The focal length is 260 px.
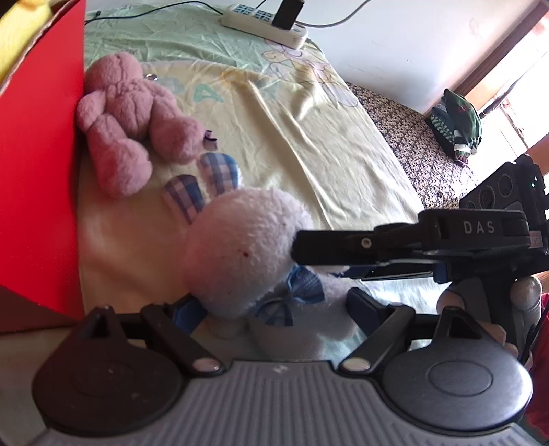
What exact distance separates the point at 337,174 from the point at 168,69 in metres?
0.25

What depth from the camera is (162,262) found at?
0.16 m

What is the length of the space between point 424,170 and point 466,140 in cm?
35.4

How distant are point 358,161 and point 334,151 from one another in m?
0.04

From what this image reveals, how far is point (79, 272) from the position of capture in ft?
0.43

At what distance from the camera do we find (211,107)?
0.25 metres

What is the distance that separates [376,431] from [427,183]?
2.427 ft

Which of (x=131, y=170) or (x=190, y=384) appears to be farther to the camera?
(x=131, y=170)

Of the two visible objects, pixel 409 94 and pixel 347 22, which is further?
pixel 409 94

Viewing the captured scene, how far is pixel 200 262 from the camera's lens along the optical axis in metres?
0.11

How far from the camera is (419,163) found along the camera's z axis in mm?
666

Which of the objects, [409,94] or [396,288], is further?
[409,94]

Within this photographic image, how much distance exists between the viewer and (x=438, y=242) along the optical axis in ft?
0.27

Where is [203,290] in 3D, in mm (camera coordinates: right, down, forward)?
(-37, 29, 113)

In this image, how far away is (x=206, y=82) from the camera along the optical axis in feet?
0.86

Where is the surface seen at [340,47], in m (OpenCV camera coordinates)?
(0.178, -0.551, 0.618)

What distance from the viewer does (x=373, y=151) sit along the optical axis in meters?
0.33

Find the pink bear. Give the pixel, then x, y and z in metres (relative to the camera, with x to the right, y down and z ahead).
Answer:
(126, 120), at (-0.121, -0.084, 0.159)
